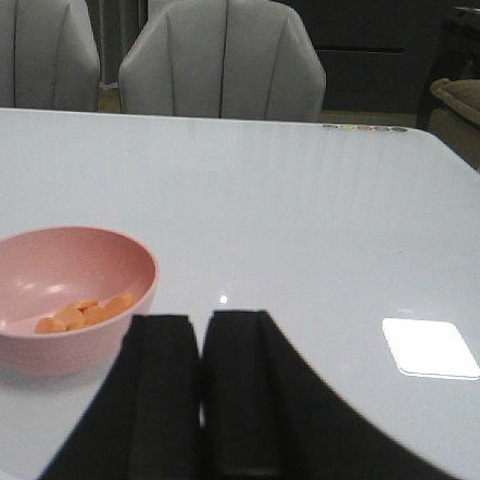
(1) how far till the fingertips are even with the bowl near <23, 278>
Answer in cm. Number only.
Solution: 23.1
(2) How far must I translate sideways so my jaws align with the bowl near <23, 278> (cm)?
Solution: left: 11.9
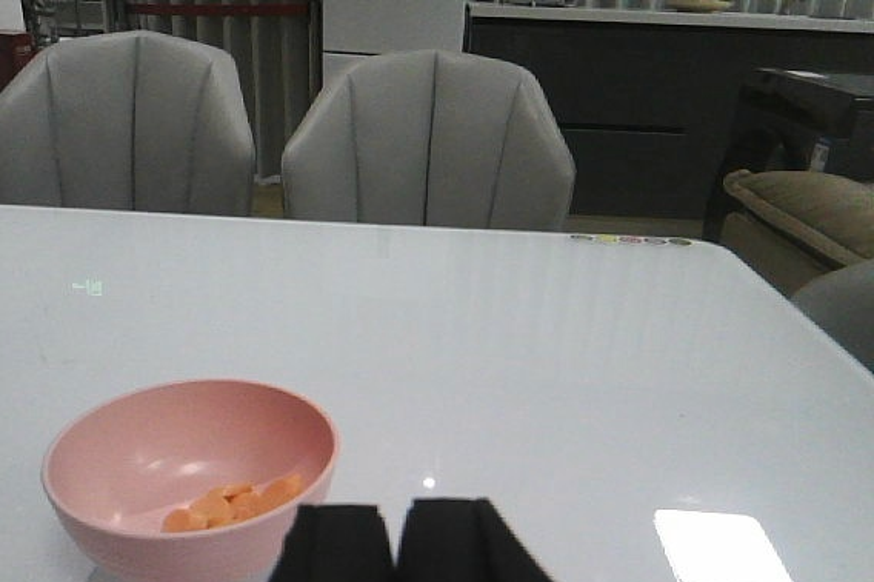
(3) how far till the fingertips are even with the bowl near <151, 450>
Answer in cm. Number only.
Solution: 24.0
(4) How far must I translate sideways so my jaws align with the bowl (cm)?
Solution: left: 11.8
